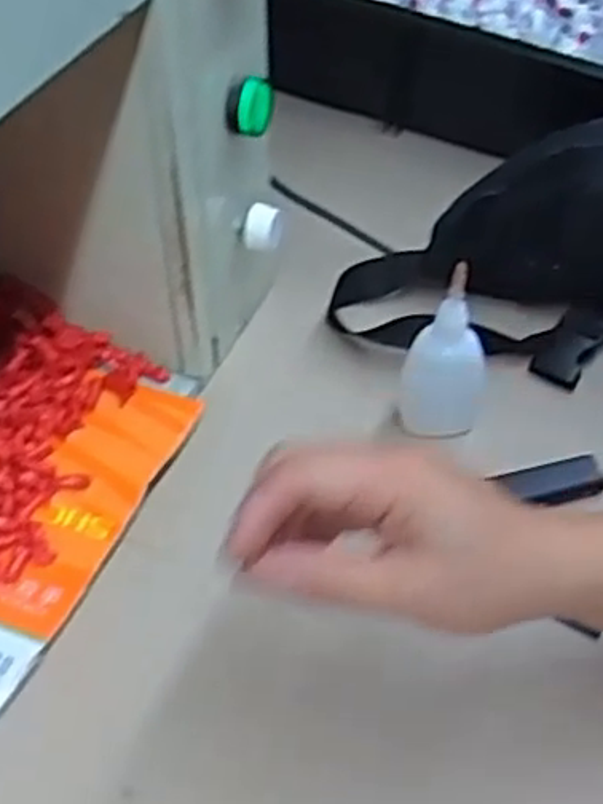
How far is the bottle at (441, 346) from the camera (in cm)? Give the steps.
Endpoints: (461, 262), (432, 438)
Real size ≈ 9.3 cm
Apparent size = √((461 - 432)² + (438 - 262)²) = 178 px
Focal length ≈ 1010 px
Distance = focal length × real size / apparent size = 1010 × 9.3 / 178 = 52.8 cm
